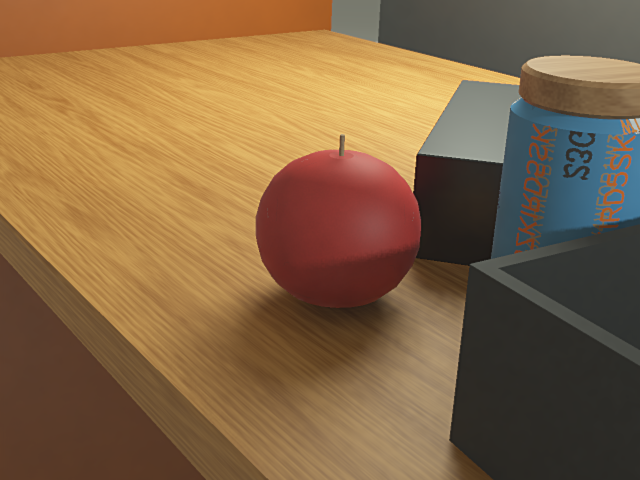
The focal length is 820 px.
What's the range from the camera to the spot at pixel (407, 176)?
606 mm
How much distance separates the camera from the spot at pixel (514, 185)?
366 mm
Less than 230 mm from the camera: is that where the spot at pixel (123, 222) is? Reply YES or NO.
NO
What distance is the spot at pixel (93, 8) from the camera at?
993 mm
How far is it from the spot at pixel (93, 8) over to the spot at pixel (123, 222)?
576 mm
Give me the depth of the spot at pixel (508, 55).
1101 mm
